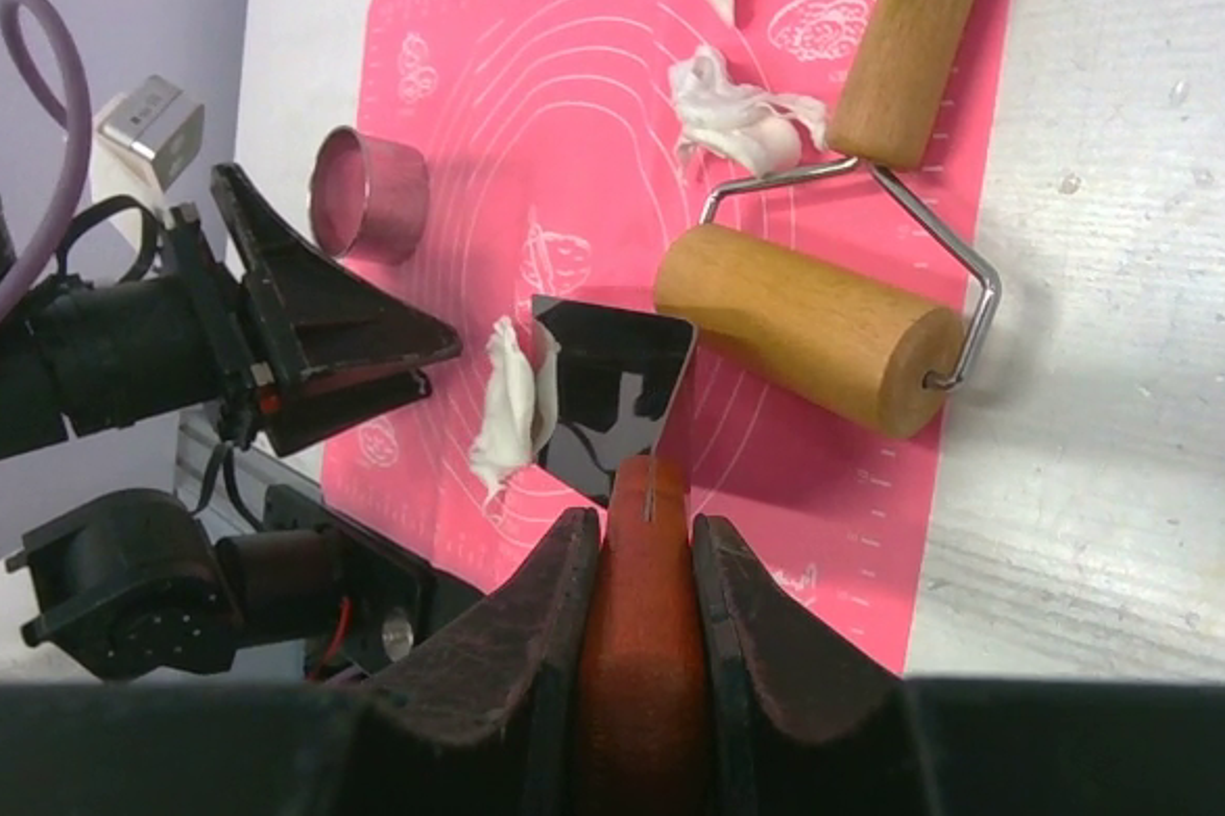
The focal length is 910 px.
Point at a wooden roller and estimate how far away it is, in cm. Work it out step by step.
Pixel: (827, 328)
Edges: (782, 384), (828, 263)
Apparent size = sqrt((828 - 782)^2 + (384 - 263)^2) = 129 px
True size ≈ 3.7 cm
Depth = focal length * true size / apparent size = 910 * 3.7 / 129 = 26.1 cm
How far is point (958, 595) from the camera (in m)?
0.264
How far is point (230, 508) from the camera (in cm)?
65.5
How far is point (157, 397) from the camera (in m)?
0.368
